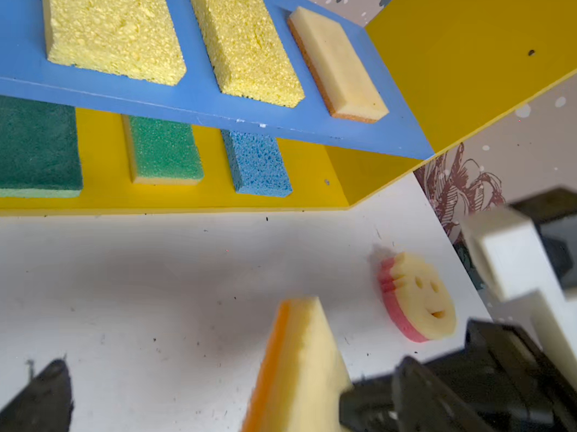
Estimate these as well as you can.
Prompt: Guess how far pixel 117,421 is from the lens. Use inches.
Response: 10.2 inches.

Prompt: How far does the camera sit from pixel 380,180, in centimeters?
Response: 51.8 centimeters.

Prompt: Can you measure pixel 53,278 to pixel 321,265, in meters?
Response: 0.302 meters.

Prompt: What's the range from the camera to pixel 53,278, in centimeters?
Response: 25.9 centimeters.

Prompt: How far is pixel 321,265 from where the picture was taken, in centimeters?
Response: 47.3 centimeters.

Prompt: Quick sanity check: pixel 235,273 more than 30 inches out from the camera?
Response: No.

